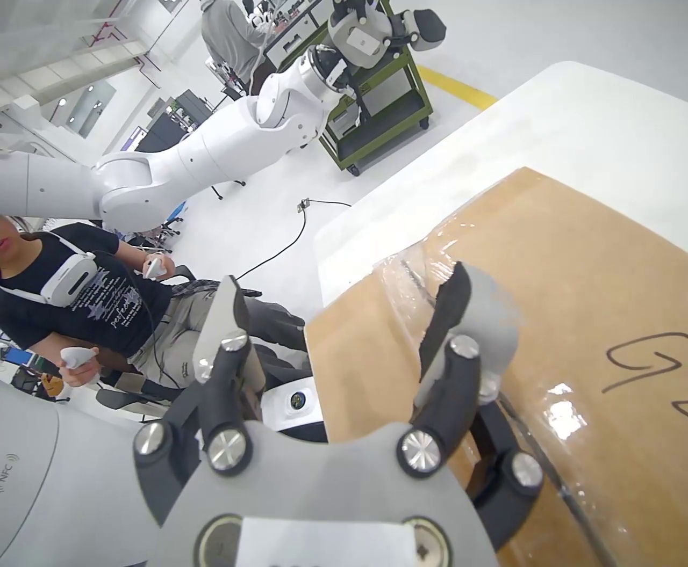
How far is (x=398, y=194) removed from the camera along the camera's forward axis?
513 mm

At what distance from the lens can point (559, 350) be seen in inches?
4.90

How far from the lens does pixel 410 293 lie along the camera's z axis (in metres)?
0.195

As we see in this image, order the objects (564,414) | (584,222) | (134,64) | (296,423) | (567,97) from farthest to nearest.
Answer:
(134,64) → (296,423) → (567,97) → (584,222) → (564,414)

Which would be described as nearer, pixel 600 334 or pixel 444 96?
pixel 600 334

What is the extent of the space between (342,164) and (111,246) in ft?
4.547

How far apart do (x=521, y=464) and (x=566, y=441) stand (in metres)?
0.076

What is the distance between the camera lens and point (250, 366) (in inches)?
3.54

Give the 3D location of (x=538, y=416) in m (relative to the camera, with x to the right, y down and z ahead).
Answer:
(0.102, 0.068, 0.118)

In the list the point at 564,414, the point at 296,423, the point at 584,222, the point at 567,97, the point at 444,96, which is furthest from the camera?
the point at 444,96

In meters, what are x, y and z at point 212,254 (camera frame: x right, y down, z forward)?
(-1.224, -0.246, 2.678)

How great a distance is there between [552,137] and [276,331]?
2.737ft

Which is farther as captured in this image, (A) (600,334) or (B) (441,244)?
(B) (441,244)

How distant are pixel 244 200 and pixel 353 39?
285.0 cm

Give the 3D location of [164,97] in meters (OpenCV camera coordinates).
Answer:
(-3.239, -3.565, 4.854)

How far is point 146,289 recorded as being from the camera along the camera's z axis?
0.873 m

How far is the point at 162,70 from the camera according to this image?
474.5 cm

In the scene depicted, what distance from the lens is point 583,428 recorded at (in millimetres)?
105

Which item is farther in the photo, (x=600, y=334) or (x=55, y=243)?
(x=55, y=243)

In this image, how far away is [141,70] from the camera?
473.6 cm

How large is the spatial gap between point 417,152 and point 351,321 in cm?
163.6

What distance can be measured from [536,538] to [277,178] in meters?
2.871

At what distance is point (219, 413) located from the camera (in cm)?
6.9
